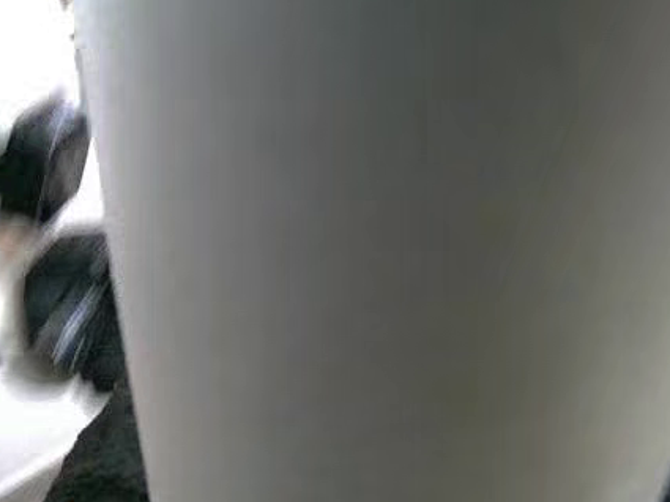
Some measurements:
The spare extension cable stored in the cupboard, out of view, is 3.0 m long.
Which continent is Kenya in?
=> Kenya is in Africa.
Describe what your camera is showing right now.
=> A plain grey surface fills most of the view, with blurry dark shapes against a bright background along the left edge.
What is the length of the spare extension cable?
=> 3.0 m
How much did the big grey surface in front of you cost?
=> I can't tell from the photo.
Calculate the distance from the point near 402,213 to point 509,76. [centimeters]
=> 1.0 cm.
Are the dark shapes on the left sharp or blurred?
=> They are blurred.
